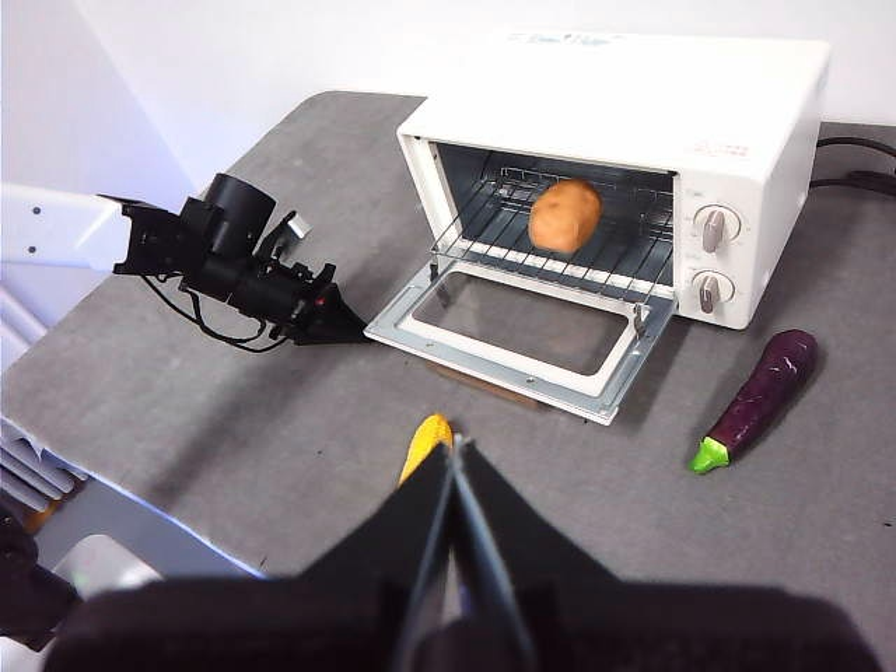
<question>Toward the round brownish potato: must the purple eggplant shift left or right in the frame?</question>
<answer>Left</answer>
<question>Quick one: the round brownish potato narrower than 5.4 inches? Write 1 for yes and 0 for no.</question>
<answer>1</answer>
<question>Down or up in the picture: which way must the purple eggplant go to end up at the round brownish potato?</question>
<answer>Up</answer>
